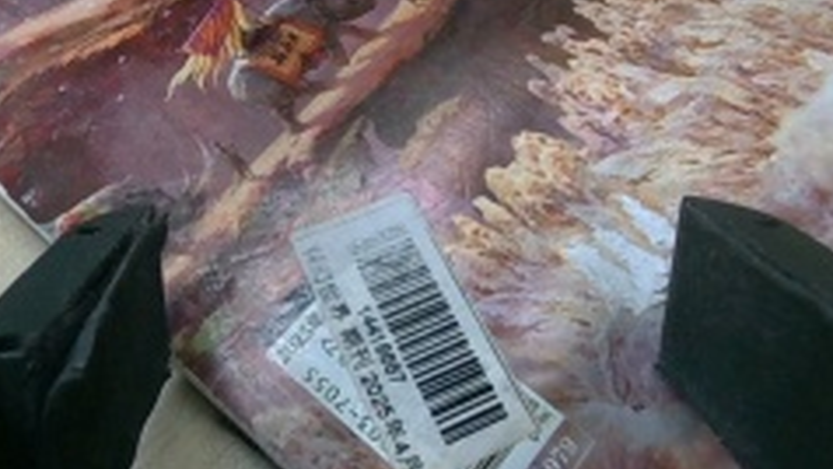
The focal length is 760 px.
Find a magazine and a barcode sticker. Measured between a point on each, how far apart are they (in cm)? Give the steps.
Magazine: at (400, 22), depth ≈ 13.4 cm
Barcode sticker: at (421, 362), depth ≈ 10.2 cm
Offset across the image ≈ 5.3 cm
Depth offset = 13.4 − 10.2 = 3.2 cm
Straight-line distance = √(offset across the image² + depth offset²) = √(5.3² + 3.2²) = 6.2 cm
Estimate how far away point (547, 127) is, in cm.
12.1
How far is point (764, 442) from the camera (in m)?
0.073
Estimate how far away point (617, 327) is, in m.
0.104
